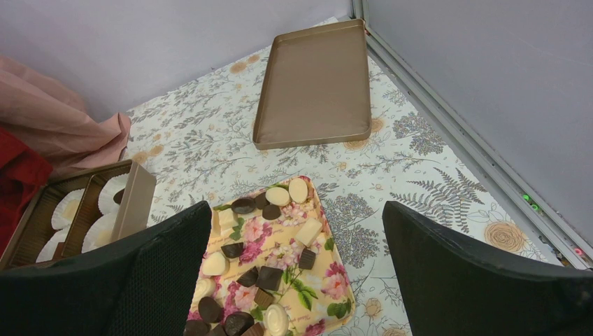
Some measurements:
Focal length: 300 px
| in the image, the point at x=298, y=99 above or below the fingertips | above |
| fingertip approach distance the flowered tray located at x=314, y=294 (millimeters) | 40 |
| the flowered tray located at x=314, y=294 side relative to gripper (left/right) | right |
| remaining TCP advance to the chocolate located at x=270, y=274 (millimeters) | 61 |
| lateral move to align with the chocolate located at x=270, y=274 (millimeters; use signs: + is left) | +35 |
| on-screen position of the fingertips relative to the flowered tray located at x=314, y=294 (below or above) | above |
